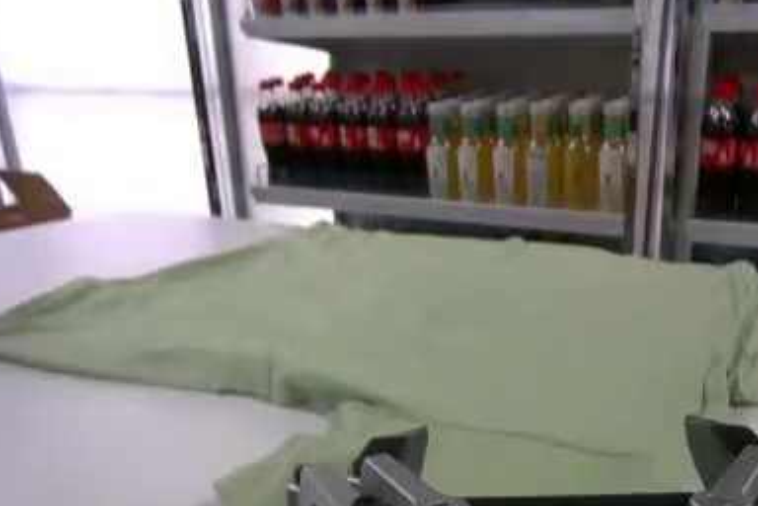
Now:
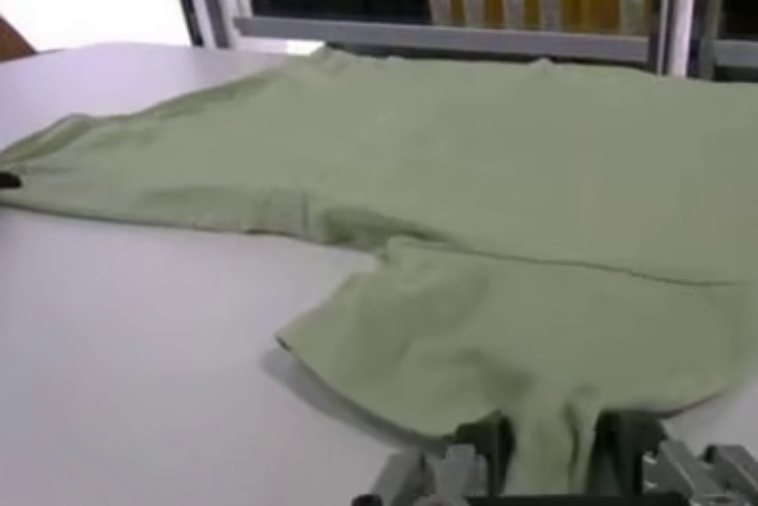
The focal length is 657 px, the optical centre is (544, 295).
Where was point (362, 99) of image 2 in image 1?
[348, 271]
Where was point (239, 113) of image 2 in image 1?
[235, 281]
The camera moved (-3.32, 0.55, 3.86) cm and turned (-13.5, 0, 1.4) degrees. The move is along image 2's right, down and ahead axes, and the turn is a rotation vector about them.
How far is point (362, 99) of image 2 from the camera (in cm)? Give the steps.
Match in image 1: (348, 271)
Lens distortion: small
Without the rotation = (348, 271) rotated by (13.5, 0, -1.4) degrees = (338, 117)
Disparity in x = 338 - 362 = -24 px
Pixels from centre = 338 - 544 = -206 px
Depth = (focal length * move right - pixels from centre * move ahead) / disparity = (657 * (-3.32) - (-206) * 3.86) / (-24) = (-2181.24 - (-795.16)) / (-24) = -1386.08 / (-24) = 57.8 cm
